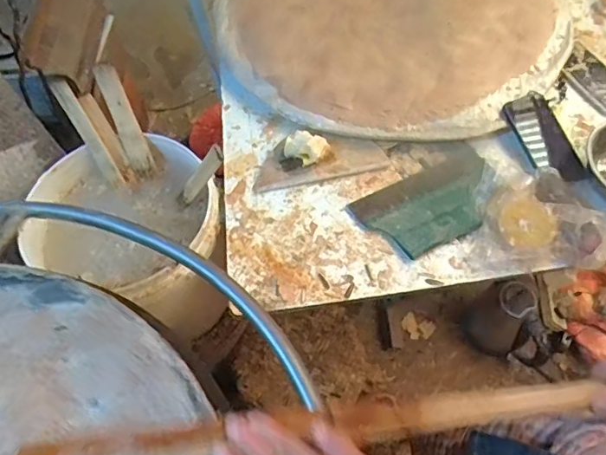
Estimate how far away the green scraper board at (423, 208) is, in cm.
77.2
